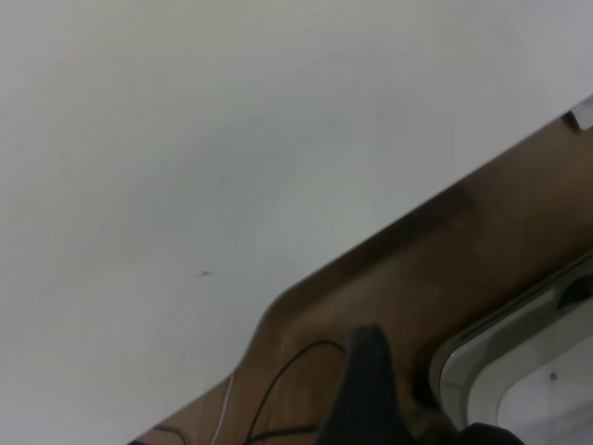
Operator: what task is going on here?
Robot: Not clear, no manipulation visible
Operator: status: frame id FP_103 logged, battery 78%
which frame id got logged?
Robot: The logged frame id is FP_103.
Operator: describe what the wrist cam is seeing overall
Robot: A plain pale surface with a rounded corner, likely a tabletop, fills most of the upper left. Past its edge there's a brown area with some thin cables, one light and others dark. A light grey rounded object sits at the lower right, and a blurry dark shape is at the bottom.
Operator: distance from camera to the brown floor at x=495, y=253?
Robot: Somewhere near 0.45 metres.
Operator: I'd like the distance from the camera to point x=435, y=154.
Robot: Roughly 0.34 metres.
Operator: Find the distance between the brown floor at x=495, y=253 and point x=183, y=443.
Robot: About 0.26 metres.
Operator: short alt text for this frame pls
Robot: Pale surface edge above brown floor with cables
